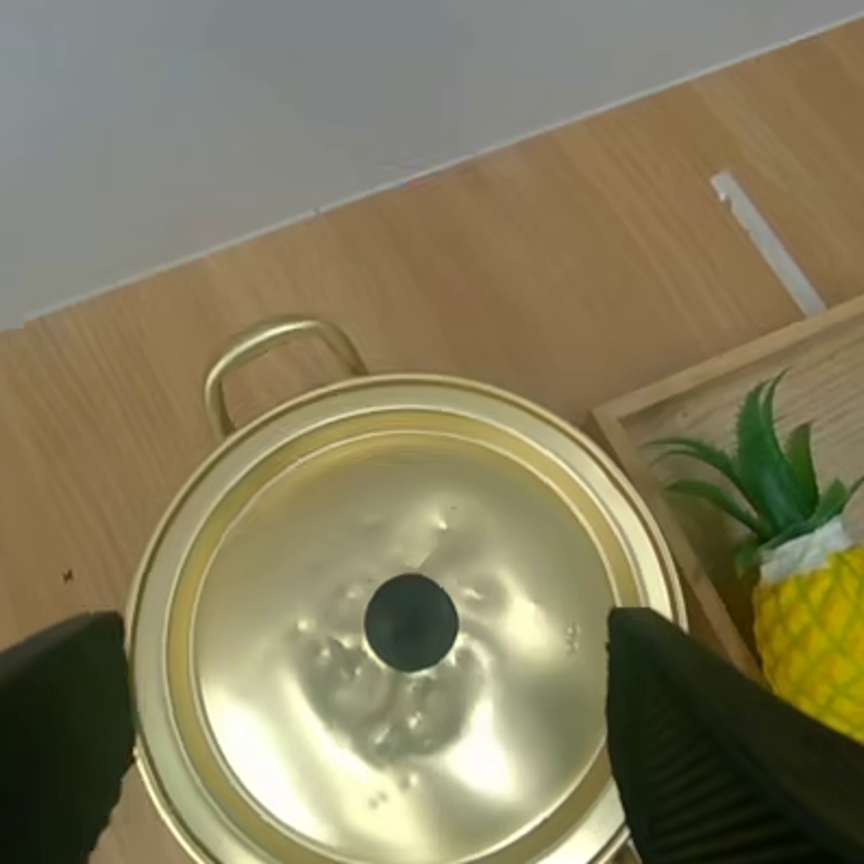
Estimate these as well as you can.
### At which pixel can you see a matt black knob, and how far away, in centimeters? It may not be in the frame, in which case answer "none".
[414, 621], 25.1 cm

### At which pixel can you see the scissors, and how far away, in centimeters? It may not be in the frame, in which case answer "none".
none

